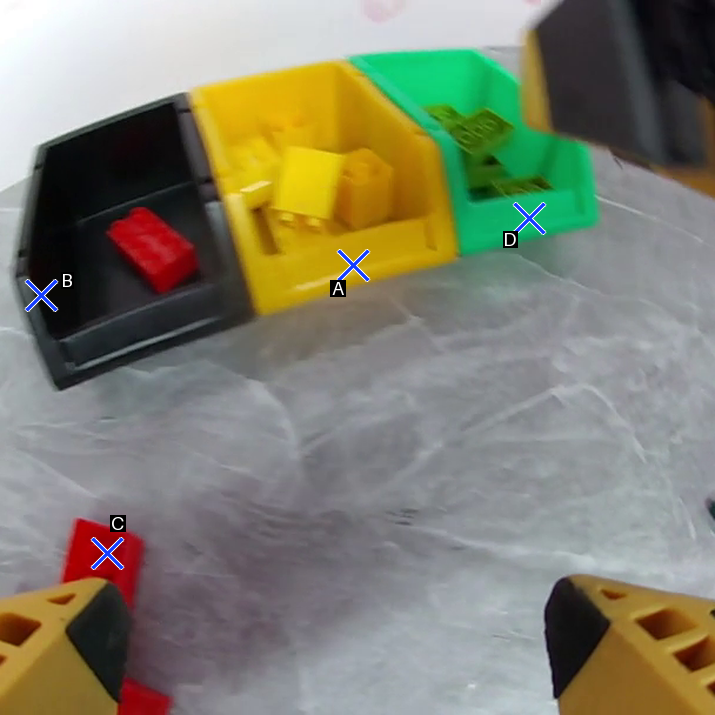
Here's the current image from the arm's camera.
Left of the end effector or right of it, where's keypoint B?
Left, judging by the image.
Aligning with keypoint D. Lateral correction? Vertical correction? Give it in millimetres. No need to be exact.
Jog 118 mm to the right and 38 mm up.
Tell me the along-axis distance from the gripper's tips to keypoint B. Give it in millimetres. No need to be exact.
163 mm more.
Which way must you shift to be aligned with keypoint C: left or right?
Left, judging by the image.
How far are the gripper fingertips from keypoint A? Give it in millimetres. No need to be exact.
Distance is 200 mm.
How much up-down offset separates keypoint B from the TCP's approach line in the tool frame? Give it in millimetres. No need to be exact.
Moving 15 mm up aligns it.
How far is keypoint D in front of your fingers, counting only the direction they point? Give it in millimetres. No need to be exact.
237 mm ahead.
